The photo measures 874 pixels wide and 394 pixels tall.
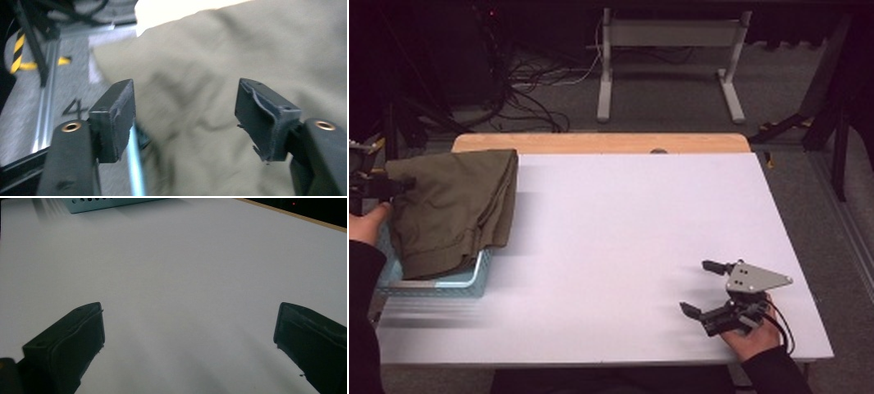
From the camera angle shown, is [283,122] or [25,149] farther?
[25,149]

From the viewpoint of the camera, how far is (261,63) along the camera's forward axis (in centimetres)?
28.5

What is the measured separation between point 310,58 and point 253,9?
0.454 feet

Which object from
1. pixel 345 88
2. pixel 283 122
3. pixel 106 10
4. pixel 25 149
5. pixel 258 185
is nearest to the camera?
pixel 283 122

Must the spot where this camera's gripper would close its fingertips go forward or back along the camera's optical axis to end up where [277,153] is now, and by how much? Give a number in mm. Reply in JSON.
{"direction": "back", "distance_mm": 34}

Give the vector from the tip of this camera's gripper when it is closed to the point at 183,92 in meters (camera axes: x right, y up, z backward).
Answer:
(0.005, 0.010, -0.155)

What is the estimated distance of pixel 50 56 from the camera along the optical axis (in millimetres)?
1086

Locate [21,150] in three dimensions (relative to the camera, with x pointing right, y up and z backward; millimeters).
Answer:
(-730, -253, -846)

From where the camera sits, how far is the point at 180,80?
0.901 ft

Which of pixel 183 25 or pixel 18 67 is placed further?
pixel 18 67

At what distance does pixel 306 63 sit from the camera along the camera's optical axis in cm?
28.3

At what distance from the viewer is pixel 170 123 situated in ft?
0.821

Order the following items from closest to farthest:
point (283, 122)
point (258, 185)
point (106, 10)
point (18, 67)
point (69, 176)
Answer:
point (69, 176) → point (283, 122) → point (258, 185) → point (18, 67) → point (106, 10)

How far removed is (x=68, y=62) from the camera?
3.513ft

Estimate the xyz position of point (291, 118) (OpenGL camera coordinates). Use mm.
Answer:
(48, -8, -72)

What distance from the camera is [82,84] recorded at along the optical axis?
1.007m

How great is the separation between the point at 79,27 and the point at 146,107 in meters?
1.223

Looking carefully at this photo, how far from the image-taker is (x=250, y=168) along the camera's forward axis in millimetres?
223

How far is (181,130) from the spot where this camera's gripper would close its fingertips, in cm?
14.2

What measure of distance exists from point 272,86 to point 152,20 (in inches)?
9.68

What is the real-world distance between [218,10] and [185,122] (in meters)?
0.246

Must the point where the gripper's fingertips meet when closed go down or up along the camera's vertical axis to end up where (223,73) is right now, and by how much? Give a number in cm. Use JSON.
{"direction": "up", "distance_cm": 4.2}

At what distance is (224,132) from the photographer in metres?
0.244

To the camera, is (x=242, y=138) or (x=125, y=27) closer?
(x=242, y=138)

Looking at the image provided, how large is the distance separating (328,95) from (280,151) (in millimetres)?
258

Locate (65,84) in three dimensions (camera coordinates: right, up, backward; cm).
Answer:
(-61.8, 7.8, -100.5)

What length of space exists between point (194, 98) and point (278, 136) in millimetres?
190
